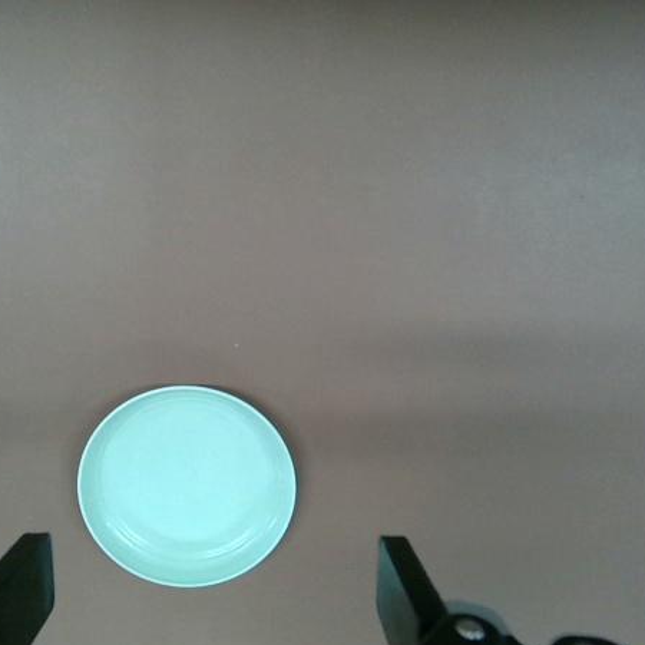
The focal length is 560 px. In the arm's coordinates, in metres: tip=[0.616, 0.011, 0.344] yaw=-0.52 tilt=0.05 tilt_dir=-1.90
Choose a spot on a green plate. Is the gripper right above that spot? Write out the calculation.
Green plate: at (185, 486)
Where the gripper would land: (237, 348)
Gap right in the picture ≈ -0.051 m
Gap up in the picture ≈ -0.134 m
Picture right, in the arm's axes = (cos(yaw), sin(yaw)) = (cos(-0.52), sin(-0.52)) = (0.868, -0.497)
Picture up, in the arm's axes = (-sin(yaw), cos(yaw)) = (0.497, 0.868)
Move = gap right × picture right + gap up × picture up = -0.051 × (0.868, -0.497) + (-0.134) × (0.497, 0.868) = (-0.111, -0.091) m
Goal = tip + move = (0.616, 0.011) + (-0.111, -0.091) = (0.505, -0.080) m
Length of the move = √((-0.111)² + (-0.091)²) = 0.144 m
Lined up (within 0.02 m)? 0.144 ≥ 0.02, so no
